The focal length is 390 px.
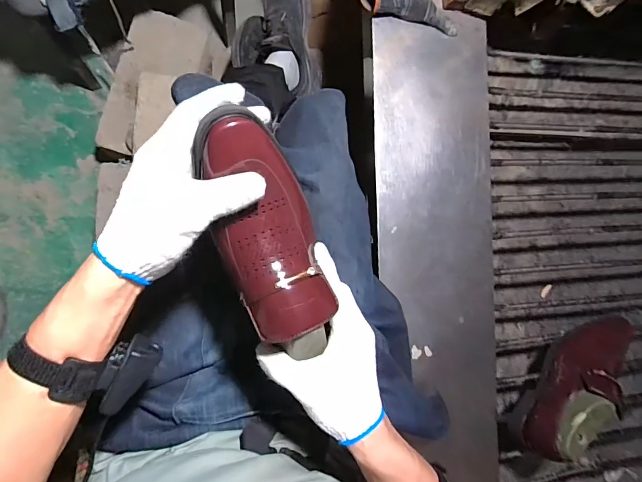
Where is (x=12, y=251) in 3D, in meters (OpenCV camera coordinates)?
(-0.913, 0.031, 1.124)

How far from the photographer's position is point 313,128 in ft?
1.89

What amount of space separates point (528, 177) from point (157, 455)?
35.21 inches

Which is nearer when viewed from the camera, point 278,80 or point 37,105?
point 278,80

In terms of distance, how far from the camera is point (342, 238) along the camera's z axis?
53.4cm

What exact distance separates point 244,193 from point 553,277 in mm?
856

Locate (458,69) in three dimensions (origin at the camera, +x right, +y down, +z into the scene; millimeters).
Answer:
(237, -297, 688)

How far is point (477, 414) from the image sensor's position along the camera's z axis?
0.69 metres

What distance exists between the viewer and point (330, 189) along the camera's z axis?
53.0 centimetres

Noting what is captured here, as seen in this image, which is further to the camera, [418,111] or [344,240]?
[418,111]

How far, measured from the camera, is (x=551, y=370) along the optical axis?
74.5 cm

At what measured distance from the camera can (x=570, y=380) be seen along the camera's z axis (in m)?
0.70

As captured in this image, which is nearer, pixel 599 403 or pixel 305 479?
pixel 305 479

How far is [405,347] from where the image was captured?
61.4 centimetres

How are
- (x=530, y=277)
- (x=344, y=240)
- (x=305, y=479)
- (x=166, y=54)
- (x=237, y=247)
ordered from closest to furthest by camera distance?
(x=237, y=247) → (x=305, y=479) → (x=344, y=240) → (x=530, y=277) → (x=166, y=54)

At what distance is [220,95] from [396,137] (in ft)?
1.29

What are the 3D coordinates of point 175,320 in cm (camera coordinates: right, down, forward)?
(-17.8, 9.7, 47.7)

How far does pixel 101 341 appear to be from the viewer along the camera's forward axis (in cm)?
31.7

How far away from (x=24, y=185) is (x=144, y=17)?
0.59 metres

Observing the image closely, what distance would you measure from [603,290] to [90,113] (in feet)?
4.87

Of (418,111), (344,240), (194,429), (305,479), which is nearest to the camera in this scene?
(305,479)

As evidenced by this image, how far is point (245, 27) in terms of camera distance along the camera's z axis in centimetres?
93.0

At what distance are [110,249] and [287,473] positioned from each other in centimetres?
28.1
